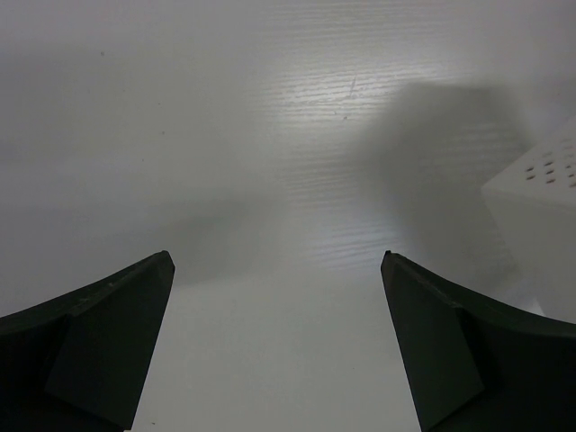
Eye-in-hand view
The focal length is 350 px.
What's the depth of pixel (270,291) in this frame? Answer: 0.264 metres.
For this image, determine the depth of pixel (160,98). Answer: 0.209 metres.
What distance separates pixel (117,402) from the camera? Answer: 0.102 metres.
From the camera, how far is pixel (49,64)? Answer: 0.192 metres.
